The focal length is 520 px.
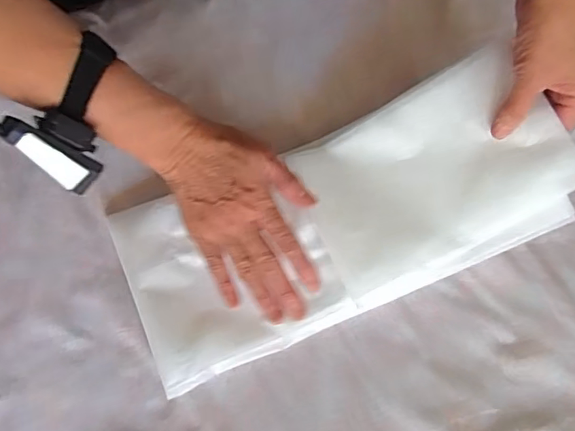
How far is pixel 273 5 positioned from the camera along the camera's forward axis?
0.532 meters

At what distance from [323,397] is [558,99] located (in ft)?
1.013

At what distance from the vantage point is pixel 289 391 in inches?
17.52

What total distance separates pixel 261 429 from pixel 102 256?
0.204 m

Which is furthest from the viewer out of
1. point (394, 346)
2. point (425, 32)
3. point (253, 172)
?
point (425, 32)

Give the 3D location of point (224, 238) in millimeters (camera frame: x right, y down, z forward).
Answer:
(-51, 19, 420)

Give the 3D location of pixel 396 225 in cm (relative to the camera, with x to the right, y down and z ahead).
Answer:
(9.5, 0.9, 45.0)

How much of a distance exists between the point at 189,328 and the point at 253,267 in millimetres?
81

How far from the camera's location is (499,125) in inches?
16.35

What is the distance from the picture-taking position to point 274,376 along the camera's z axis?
17.67 inches

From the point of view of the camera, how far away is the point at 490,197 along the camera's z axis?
43.4 centimetres

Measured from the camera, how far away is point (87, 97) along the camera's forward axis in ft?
1.240

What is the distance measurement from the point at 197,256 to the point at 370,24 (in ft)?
0.959

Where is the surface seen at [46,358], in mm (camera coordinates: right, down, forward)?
(-206, 122, 450)

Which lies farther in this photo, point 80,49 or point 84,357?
point 84,357

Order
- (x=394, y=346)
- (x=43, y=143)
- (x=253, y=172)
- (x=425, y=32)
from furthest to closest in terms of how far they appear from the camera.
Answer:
(x=425, y=32)
(x=394, y=346)
(x=253, y=172)
(x=43, y=143)

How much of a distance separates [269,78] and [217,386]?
29.2 centimetres

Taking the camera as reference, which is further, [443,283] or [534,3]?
[443,283]

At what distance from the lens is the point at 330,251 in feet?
1.483

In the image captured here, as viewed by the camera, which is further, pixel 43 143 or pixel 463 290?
pixel 463 290

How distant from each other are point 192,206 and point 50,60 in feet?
0.480

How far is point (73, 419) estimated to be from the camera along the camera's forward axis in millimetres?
437

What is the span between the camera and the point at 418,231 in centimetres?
44.6
